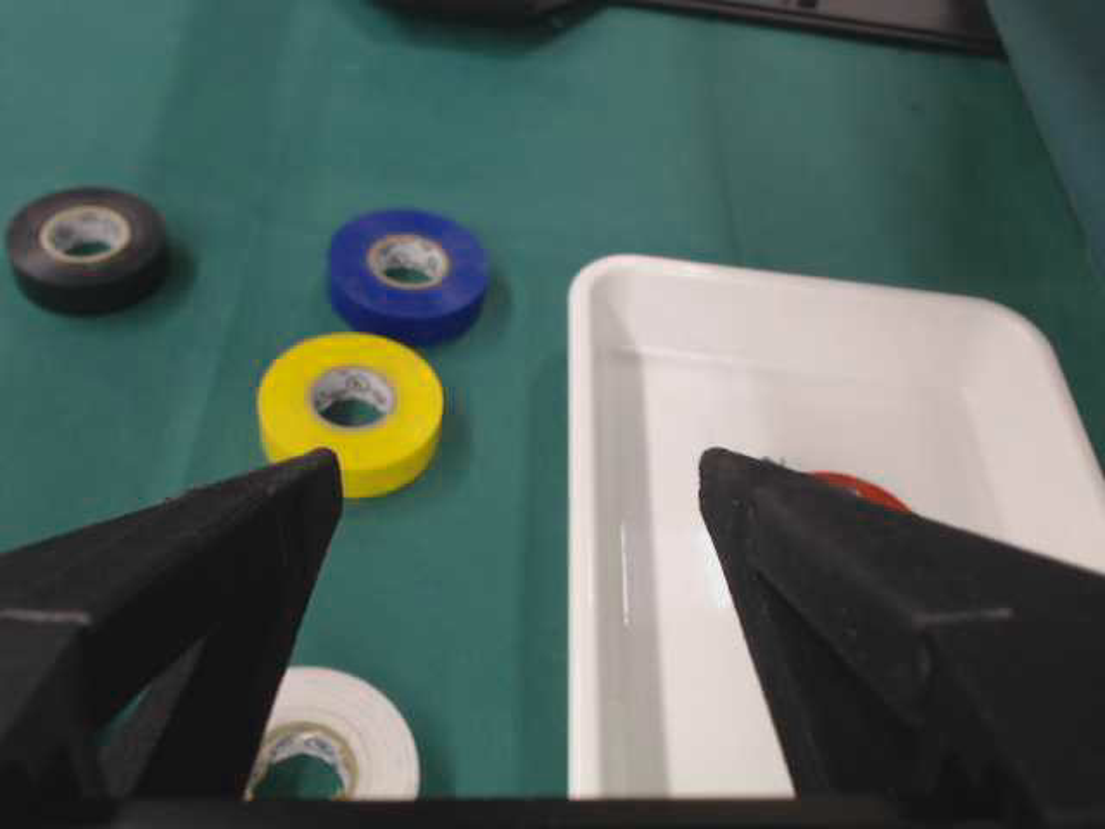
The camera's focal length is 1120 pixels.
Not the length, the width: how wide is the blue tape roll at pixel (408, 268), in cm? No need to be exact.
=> Roughly 7 centimeters.
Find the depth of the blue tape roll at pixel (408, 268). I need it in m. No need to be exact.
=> Roughly 0.52 meters from the viewpoint.
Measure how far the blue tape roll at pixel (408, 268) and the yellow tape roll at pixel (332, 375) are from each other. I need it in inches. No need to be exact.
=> Looks like 4 inches.
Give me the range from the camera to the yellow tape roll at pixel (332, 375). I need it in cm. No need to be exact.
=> Maybe 45 centimeters.
